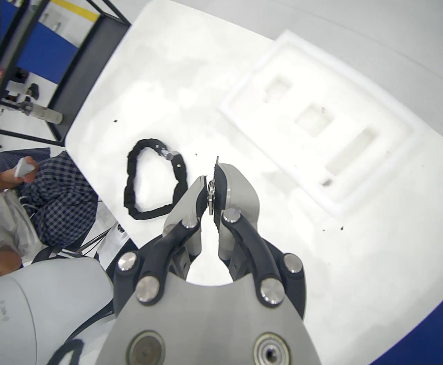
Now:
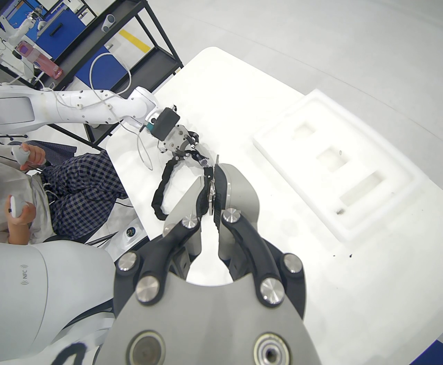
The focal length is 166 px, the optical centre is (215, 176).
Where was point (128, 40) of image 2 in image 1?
[76, 13]
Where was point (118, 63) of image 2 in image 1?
[69, 43]
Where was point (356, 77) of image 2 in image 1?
[339, 12]
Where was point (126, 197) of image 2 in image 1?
hidden
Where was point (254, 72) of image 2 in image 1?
[210, 20]
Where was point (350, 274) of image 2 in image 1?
[342, 247]
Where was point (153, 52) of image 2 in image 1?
[100, 21]
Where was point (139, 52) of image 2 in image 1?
[88, 23]
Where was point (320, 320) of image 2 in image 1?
[314, 297]
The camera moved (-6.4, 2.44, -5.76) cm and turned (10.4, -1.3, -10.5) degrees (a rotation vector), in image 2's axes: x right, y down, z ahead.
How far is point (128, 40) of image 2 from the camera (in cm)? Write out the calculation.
Match in image 1: (76, 13)
Lens distortion: too large to triangulate
Estimated depth ≈ 235.0 cm
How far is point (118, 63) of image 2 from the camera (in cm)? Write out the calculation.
Match in image 1: (69, 43)
Lens distortion: too large to triangulate
Estimated depth ≈ 173.1 cm
